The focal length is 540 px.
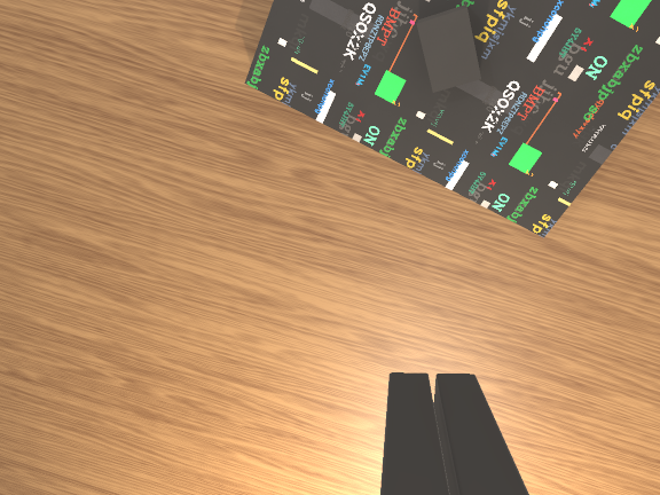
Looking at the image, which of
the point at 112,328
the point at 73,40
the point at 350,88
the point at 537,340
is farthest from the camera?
the point at 112,328

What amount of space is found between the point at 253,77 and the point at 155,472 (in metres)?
0.48

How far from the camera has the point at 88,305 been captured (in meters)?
0.51

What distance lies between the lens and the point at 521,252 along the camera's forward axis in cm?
39.6

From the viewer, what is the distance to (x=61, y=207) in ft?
1.51

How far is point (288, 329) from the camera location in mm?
476

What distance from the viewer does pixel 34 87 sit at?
41.1cm

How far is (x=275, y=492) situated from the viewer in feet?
1.94

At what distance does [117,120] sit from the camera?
1.346 feet

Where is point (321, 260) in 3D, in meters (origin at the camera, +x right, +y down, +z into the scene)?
(-0.007, 0.011, 0.434)

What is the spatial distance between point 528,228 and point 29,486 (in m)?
0.68

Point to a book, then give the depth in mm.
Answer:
(526,97), 330 mm

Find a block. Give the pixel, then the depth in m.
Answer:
[449,48], 0.307 m

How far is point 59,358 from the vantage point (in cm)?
55.4

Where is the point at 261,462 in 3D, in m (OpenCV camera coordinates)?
(-0.073, 0.230, 0.572)

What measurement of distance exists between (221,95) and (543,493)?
0.47 meters

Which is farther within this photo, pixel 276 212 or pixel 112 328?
pixel 112 328

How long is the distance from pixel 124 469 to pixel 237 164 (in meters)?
0.42

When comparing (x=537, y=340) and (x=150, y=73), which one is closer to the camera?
(x=150, y=73)
